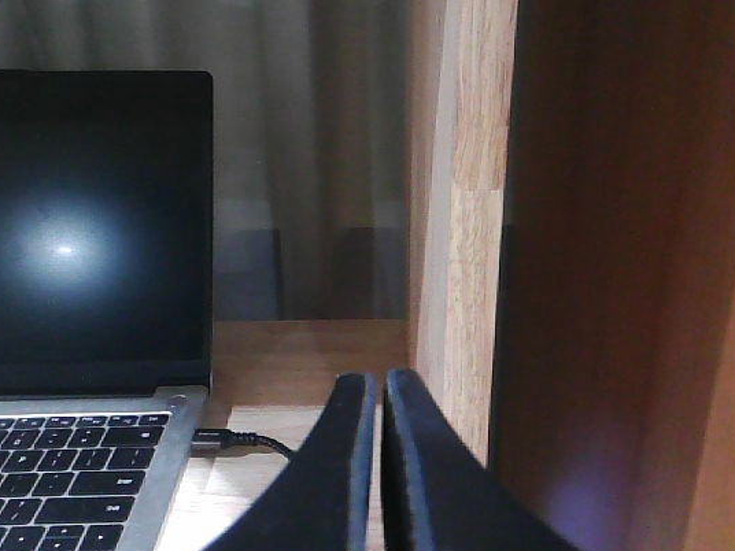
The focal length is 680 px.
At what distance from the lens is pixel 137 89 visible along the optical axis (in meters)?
0.478

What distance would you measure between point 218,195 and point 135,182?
11.7 centimetres

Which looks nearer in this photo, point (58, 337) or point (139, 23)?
point (58, 337)

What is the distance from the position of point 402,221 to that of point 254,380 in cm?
21.6

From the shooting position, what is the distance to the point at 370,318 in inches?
24.51

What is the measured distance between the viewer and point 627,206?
16.30 inches

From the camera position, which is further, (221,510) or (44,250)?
(44,250)

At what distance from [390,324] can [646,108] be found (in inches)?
10.48

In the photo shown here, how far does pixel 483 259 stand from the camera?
0.826ft

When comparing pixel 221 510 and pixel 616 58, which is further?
pixel 616 58

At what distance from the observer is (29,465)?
0.393 metres

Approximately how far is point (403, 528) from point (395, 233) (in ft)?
1.768

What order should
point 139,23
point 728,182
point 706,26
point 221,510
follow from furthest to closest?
point 139,23 → point 221,510 → point 706,26 → point 728,182

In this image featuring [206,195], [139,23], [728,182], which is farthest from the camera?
[139,23]

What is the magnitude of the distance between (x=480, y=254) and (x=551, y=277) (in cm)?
33.4

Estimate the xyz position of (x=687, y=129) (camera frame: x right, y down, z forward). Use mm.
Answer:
(158, -72, 335)

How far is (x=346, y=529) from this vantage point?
7.2 cm

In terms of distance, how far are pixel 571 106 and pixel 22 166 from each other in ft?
1.305

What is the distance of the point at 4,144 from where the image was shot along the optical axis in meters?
0.470

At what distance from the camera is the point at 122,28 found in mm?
550

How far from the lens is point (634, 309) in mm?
404

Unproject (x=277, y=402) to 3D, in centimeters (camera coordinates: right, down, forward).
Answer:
(-6.1, 8.6, 46.7)

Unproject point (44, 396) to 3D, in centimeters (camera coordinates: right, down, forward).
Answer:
(-21.2, 8.0, 45.7)
